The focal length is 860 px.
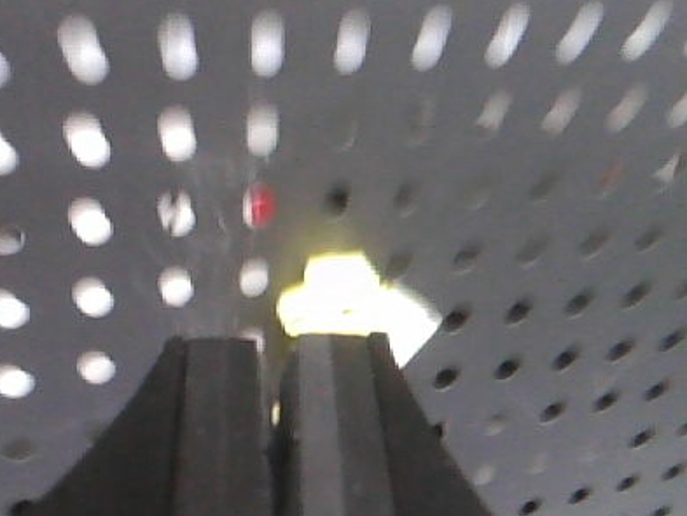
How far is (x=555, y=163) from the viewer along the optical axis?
18.7cm

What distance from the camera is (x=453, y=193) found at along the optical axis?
18.1cm

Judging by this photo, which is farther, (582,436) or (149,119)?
(582,436)

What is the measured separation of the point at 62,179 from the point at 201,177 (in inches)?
1.01

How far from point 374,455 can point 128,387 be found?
0.098 m

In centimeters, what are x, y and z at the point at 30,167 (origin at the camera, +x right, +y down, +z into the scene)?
(-5.5, -1.6, 14.6)

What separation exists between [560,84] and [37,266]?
0.357ft

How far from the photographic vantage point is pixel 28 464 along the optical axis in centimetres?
17.6

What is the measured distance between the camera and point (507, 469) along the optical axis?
0.231 m

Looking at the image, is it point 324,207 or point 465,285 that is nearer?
point 324,207

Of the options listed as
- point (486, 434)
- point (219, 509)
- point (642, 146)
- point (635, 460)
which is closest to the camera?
point (219, 509)

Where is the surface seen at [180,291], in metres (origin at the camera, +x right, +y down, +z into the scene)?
(-0.032, 0.007, 0.170)

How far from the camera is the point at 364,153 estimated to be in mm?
170

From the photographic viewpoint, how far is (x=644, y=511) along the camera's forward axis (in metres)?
0.263

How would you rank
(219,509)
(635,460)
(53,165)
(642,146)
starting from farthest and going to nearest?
1. (635,460)
2. (642,146)
3. (53,165)
4. (219,509)

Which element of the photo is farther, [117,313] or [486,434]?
[486,434]

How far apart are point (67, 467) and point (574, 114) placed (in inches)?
5.06

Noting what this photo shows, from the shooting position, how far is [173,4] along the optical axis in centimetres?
14.2

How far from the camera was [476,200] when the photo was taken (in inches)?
7.26

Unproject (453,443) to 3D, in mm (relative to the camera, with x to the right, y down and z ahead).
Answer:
(26, 45, 218)

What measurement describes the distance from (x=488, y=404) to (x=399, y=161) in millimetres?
73

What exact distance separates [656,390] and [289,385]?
162mm

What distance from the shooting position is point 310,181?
168 millimetres
